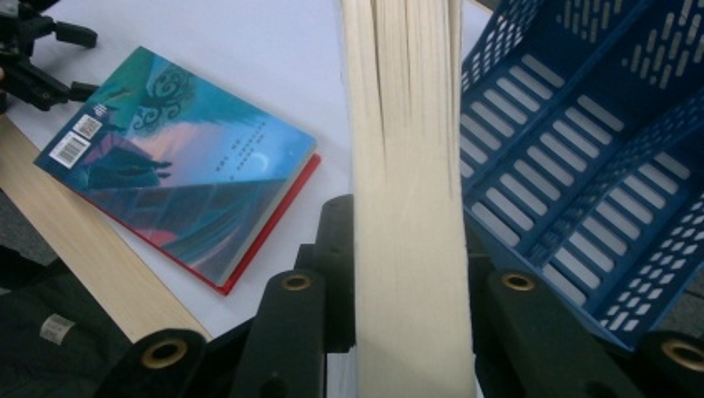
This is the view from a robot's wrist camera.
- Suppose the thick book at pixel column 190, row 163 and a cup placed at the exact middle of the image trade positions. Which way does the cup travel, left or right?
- left
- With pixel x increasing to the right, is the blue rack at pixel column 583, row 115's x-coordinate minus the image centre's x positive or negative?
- positive
